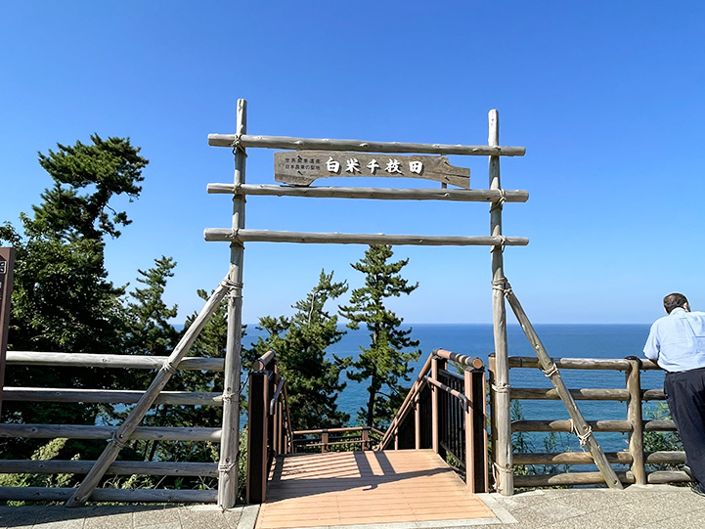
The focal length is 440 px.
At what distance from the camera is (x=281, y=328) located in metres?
26.2

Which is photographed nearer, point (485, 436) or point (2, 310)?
point (2, 310)

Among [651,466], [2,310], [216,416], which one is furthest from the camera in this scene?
[216,416]

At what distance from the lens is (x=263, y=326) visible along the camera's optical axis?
25.4 meters

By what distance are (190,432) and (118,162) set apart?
17.4m

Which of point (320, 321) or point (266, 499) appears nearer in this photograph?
point (266, 499)

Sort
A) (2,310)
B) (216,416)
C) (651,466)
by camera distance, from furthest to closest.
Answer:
(216,416), (651,466), (2,310)

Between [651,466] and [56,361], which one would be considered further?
[651,466]

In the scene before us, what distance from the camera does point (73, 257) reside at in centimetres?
1415

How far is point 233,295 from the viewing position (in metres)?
4.02

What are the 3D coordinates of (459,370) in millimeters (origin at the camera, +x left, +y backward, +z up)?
(-1181, -4816, -1168)

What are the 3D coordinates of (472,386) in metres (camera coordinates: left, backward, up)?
(-1.17, -4.22, -1.19)

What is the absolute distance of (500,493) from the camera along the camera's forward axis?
4044 millimetres

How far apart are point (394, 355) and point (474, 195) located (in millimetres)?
18628

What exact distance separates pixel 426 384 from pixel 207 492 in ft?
11.2

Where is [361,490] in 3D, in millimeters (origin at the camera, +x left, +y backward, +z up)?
(-88, -4218, -2172)

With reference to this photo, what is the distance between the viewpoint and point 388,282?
2377 cm

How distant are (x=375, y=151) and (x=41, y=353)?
11.5ft

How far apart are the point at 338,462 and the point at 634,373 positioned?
3362mm

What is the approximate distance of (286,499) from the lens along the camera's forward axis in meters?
4.04

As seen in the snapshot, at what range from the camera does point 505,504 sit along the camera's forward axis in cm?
381

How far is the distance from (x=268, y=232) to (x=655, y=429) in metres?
4.25

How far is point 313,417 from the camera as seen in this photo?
75.2 ft
